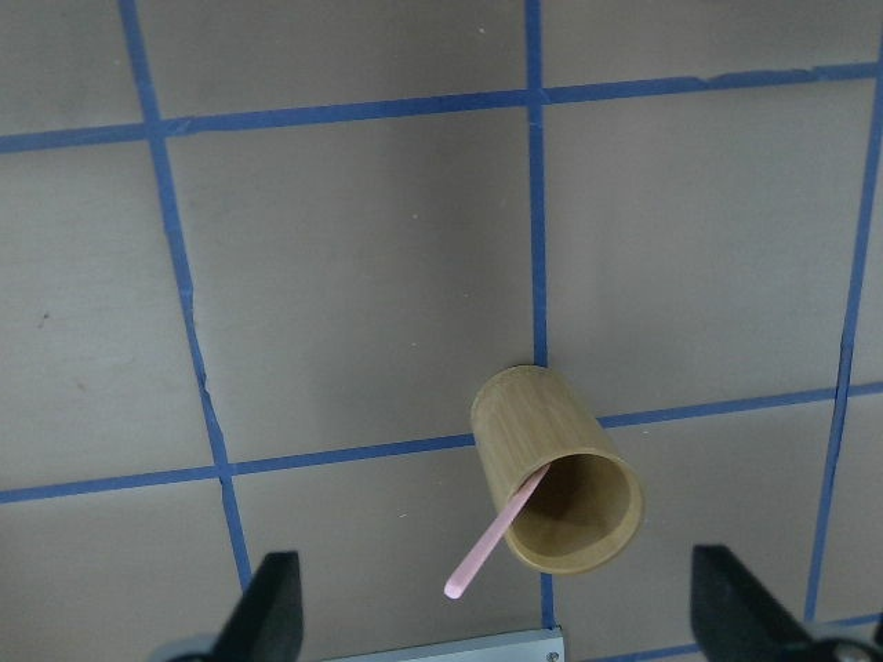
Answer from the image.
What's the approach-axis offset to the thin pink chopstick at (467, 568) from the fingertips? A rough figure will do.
About 0.16 m.
